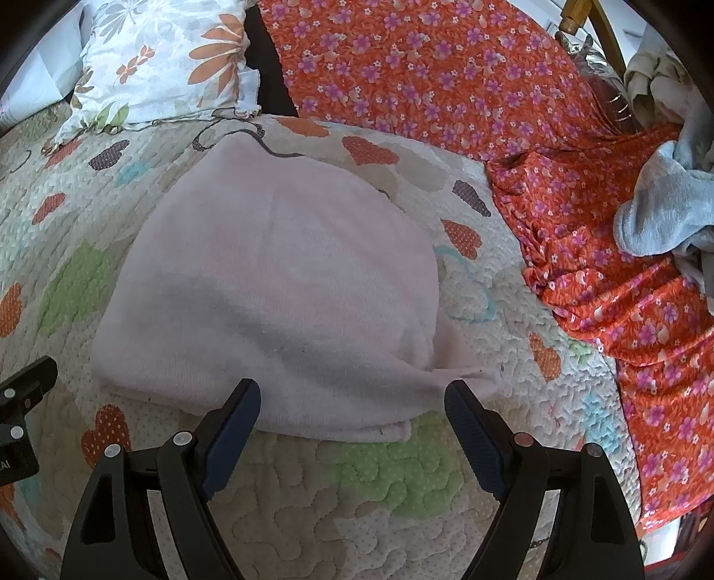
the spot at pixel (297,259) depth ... 15.1 centimetres
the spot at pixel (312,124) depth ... 36.4 centimetres
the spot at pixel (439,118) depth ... 40.9 centimetres
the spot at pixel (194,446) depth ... 6.4 centimetres
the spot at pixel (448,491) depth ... 14.0 centimetres
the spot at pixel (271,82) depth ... 34.3 centimetres
